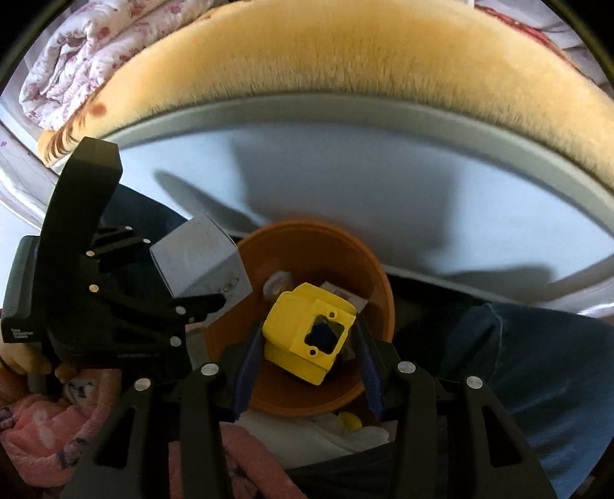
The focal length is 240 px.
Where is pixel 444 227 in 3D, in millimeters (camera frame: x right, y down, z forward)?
(150, -44, 230)

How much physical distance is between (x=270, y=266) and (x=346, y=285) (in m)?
0.13

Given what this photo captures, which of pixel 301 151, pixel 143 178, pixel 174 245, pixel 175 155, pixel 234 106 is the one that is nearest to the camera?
pixel 234 106

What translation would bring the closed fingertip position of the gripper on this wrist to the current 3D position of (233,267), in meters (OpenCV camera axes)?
(-0.057, -0.036, 0.039)

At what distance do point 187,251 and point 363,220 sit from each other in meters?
0.21

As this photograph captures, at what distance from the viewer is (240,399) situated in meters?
0.07

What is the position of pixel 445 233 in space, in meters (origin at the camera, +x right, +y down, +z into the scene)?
(0.159, -0.038, 0.240)

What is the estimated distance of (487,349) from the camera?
0.17m

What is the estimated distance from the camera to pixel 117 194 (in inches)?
9.20

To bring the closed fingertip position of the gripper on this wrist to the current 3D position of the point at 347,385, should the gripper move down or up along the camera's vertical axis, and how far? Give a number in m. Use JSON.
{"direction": "down", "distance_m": 0.106}

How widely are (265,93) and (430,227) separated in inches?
8.64

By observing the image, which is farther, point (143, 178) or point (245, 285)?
point (143, 178)

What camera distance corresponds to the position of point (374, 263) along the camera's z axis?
26.0cm

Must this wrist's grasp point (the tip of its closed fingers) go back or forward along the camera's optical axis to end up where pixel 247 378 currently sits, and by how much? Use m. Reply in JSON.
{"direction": "back", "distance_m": 0.048}

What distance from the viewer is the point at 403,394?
0.220ft

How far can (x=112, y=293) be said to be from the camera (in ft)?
0.34

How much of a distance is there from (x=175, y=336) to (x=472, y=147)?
0.713 ft

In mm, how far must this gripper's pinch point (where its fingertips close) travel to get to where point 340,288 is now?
267

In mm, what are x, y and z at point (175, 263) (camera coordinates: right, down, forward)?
(-100, -2, 155)

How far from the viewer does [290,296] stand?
11.8 cm

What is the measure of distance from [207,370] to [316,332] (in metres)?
0.05

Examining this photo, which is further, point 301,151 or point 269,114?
point 301,151

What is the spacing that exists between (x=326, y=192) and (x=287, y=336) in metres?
0.19

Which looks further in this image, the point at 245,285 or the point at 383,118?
the point at 245,285

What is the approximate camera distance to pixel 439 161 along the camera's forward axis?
0.14m

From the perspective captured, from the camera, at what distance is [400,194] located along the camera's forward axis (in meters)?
0.21

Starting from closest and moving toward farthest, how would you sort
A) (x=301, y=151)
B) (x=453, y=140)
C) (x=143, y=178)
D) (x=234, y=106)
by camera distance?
(x=453, y=140), (x=234, y=106), (x=301, y=151), (x=143, y=178)
